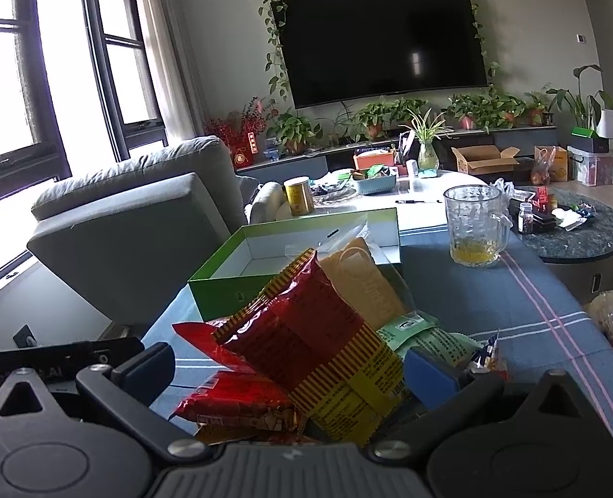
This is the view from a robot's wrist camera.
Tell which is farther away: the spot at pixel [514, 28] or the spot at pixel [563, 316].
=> The spot at pixel [514, 28], by depth.
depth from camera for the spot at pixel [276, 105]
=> 8.4 feet, roughly.
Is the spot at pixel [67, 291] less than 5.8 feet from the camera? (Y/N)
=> Y
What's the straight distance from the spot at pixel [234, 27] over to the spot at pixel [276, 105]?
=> Approximately 2.4 feet.
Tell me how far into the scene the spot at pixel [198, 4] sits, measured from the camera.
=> Roughly 7.3 feet from the viewpoint.
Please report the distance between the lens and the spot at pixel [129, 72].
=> Depth: 6.6 feet.
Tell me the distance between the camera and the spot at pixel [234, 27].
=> I'd estimate 7.6 feet.
